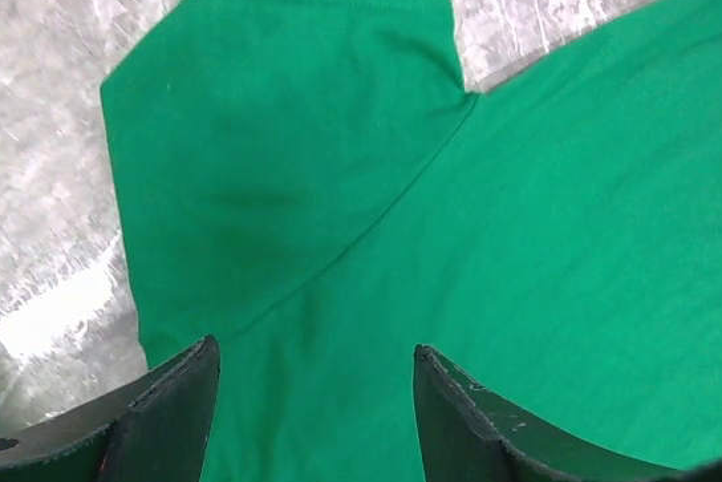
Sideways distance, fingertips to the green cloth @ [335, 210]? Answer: 0.4 centimeters right
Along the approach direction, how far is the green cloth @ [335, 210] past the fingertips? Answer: Roughly 11.4 centimeters
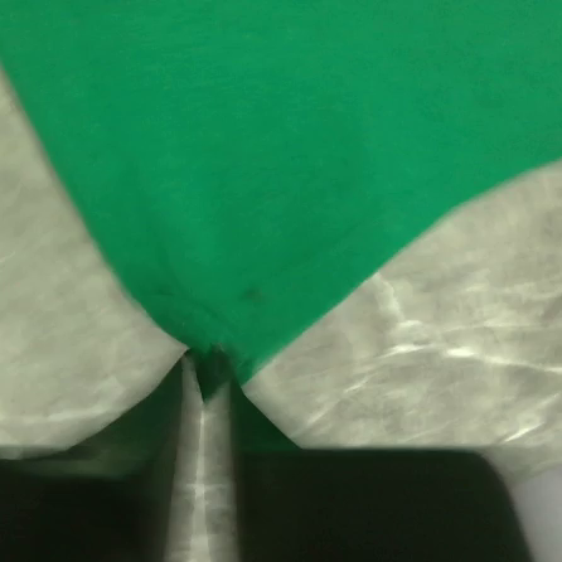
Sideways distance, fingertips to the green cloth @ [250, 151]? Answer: 1.6 centimeters right
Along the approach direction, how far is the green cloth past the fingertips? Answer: Roughly 9.2 centimeters
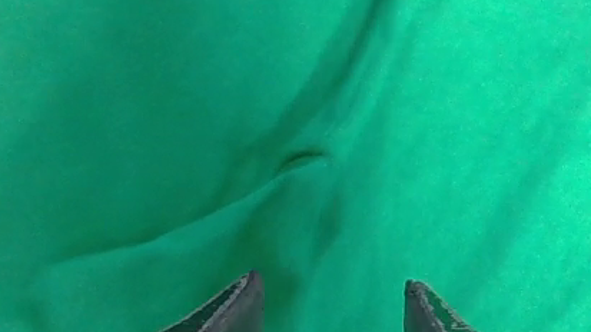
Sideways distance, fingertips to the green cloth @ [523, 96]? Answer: 6.6 centimeters right
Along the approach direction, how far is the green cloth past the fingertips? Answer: Roughly 8.5 centimeters
